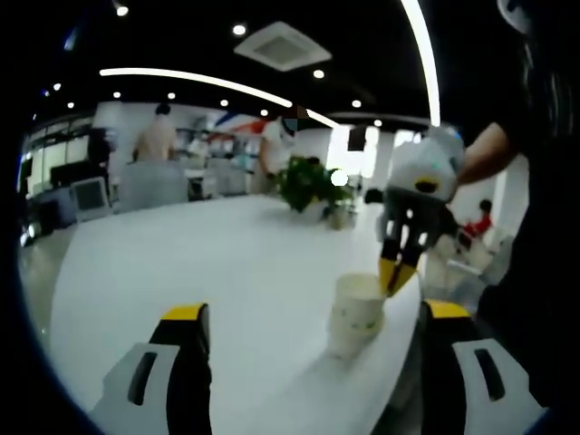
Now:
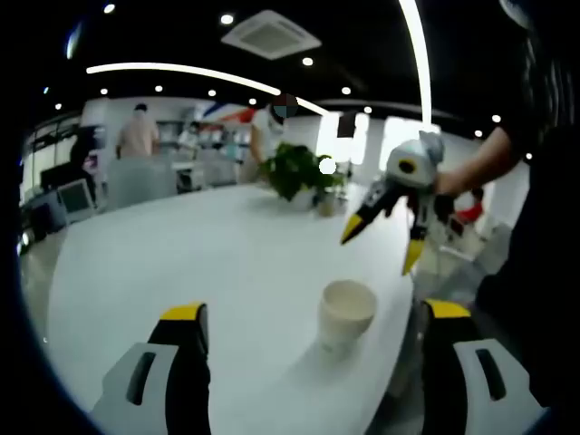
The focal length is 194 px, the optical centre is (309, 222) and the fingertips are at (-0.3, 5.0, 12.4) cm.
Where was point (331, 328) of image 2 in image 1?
[340, 338]
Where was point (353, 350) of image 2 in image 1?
[361, 358]
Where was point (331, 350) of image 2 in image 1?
[339, 358]
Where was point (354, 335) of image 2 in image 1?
[362, 344]
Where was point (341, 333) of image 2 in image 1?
[349, 342]
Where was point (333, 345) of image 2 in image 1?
[342, 354]
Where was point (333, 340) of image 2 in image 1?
[342, 349]
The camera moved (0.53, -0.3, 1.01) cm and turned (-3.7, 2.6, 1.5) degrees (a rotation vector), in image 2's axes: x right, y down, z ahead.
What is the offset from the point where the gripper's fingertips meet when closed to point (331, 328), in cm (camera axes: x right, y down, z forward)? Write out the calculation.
Match in image 1: (340, 338)
Lens distortion: too large to triangulate
Depth ~ 20.9 cm
Right of the camera ~ 2.6 cm
Down from the camera ~ 12.9 cm
Offset = (right, down, depth) - fingertips = (2.6, 12.9, 20.9) - (-0.3, 5.0, 12.4) = (2.9, 7.9, 8.5) cm
Would closing now pinch that exact spot? no
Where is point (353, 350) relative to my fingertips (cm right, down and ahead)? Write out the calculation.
Match in image 1: (361, 358)
Lens distortion: too large to triangulate
Depth ~ 25.4 cm
Right of the camera ~ 7.0 cm
Down from the camera ~ 20.4 cm
Offset = (right, down, depth) - fingertips = (7.0, 20.4, 25.4) - (-0.3, 5.0, 12.4) = (7.3, 15.4, 13.0) cm
Would closing now pinch that exact spot? no
